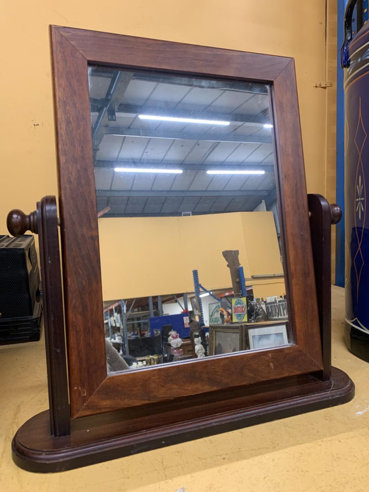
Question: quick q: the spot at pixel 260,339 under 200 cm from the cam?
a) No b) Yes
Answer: b

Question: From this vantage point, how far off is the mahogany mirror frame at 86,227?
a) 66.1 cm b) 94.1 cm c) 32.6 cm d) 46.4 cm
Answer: a

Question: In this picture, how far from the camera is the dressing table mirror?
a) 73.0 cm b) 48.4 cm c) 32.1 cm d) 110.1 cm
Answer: a

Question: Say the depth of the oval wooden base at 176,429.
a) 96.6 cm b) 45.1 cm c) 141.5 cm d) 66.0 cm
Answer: d

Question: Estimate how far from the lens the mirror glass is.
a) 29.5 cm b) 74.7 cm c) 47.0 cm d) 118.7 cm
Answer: b

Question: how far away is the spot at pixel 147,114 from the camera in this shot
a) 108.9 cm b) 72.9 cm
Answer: b

